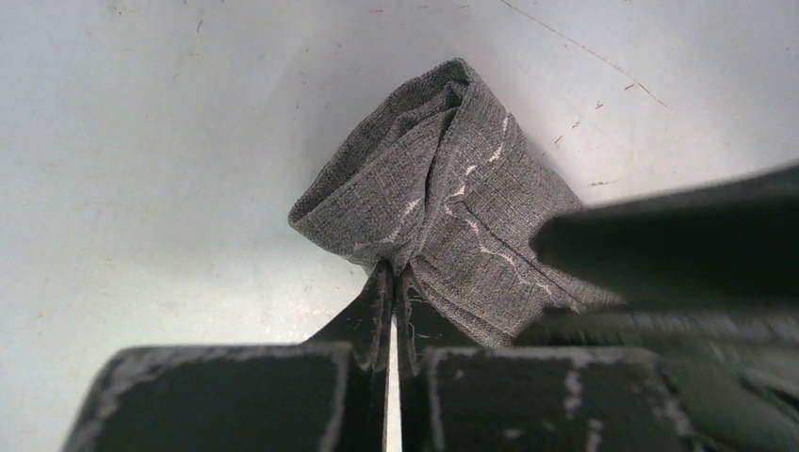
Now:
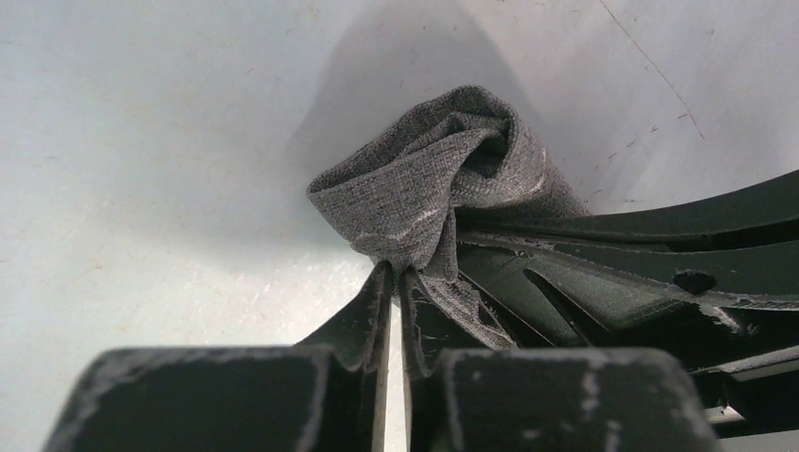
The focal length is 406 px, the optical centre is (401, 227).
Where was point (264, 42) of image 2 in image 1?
[155, 90]
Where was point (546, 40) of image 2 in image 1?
[440, 38]
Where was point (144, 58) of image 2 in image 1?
[49, 121]
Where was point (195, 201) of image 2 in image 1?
[121, 242]
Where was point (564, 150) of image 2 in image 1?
hidden
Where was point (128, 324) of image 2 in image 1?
[79, 369]
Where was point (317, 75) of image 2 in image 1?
[212, 111]
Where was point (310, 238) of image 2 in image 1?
[243, 265]
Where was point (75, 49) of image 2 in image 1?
out of view
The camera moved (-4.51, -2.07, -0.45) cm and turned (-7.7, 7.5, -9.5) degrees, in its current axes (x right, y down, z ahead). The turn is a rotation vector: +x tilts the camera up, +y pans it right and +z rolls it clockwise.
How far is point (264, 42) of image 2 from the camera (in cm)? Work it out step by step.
Same point in image 1: (155, 90)
Lens distortion: small
Without the rotation = (155, 90) rotated by (7.7, -7.5, 9.5) degrees = (91, -42)
Shift in x = 91 - 264 = -173 px
Pixels from centre = 91 - 401 = -310 px
Depth = (focal length × move right - pixels from centre × move ahead) / shift = (406 × (-4.51) - (-310) × (-0.45)) / (-173) = (-1831.06 - 139.5) / (-173) = -1970.56 / (-173) = 11.4 cm
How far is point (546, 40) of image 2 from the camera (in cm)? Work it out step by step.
Same point in image 1: (440, 38)
Lens distortion: small
Without the rotation = (440, 38) rotated by (7.7, -7.5, 9.5) degrees = (425, -25)
Shift in x = 425 - 546 = -121 px
Pixels from centre = 425 - 401 = 24 px
Depth = (focal length × move right - pixels from centre × move ahead) / shift = (406 × (-4.51) - 24 × (-0.45)) / (-121) = (-1831.06 - (-10.8)) / (-121) = -1820.26 / (-121) = 15.0 cm
